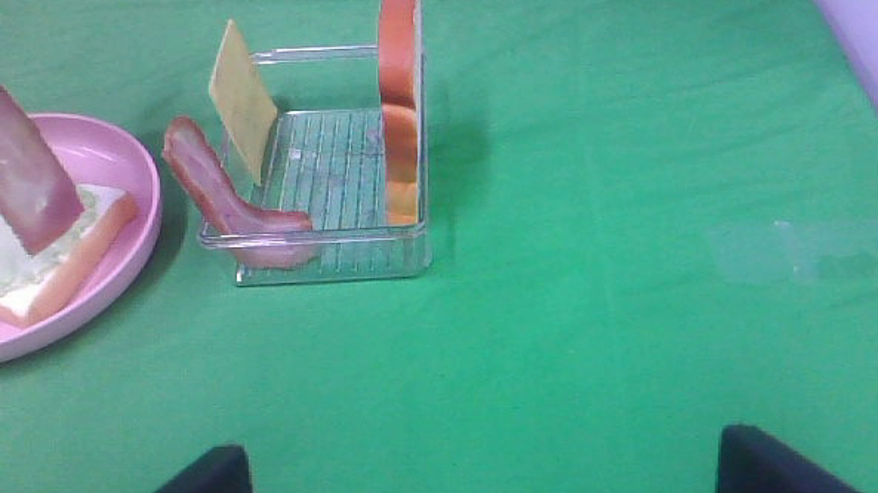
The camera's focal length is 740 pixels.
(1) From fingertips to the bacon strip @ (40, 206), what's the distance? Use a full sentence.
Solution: The gap between the jaw tips and the bacon strip @ (40, 206) is about 390 mm.
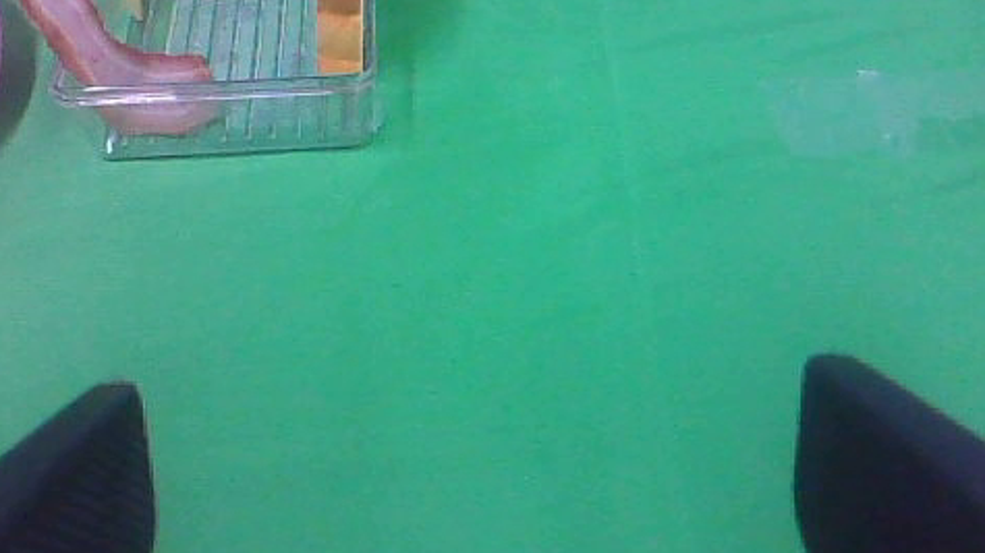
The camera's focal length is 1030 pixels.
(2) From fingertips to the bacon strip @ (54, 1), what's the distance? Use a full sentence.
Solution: The gap between the jaw tips and the bacon strip @ (54, 1) is about 363 mm.
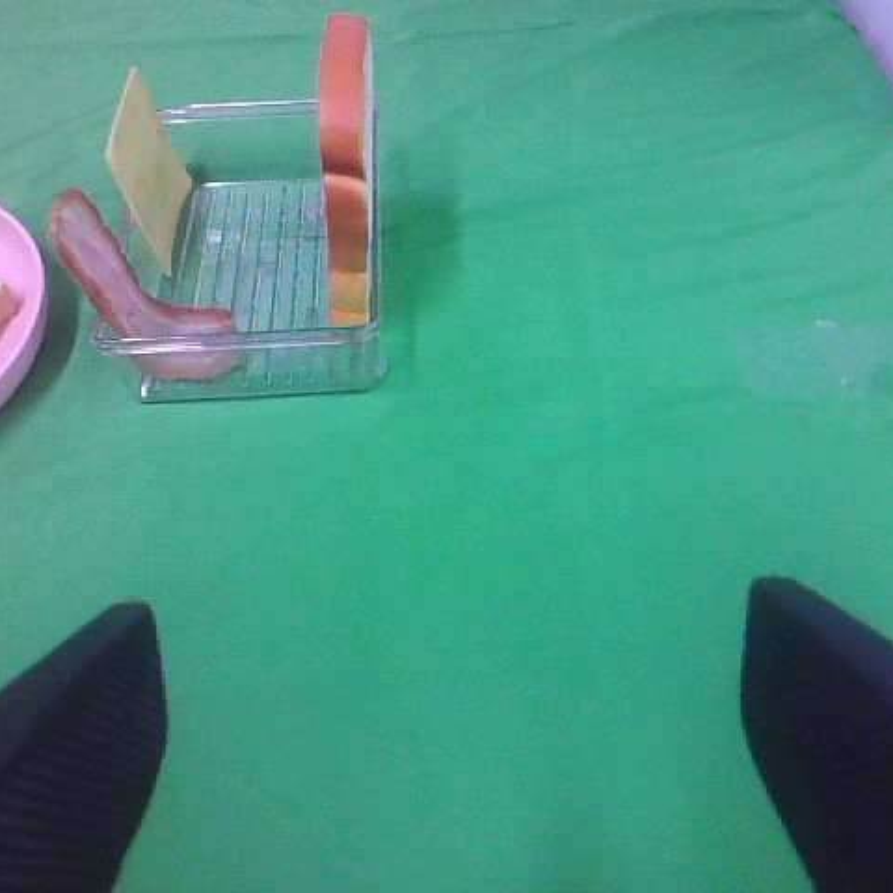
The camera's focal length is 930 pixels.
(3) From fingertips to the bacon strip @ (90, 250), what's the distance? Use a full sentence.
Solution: The gap between the jaw tips and the bacon strip @ (90, 250) is about 360 mm.
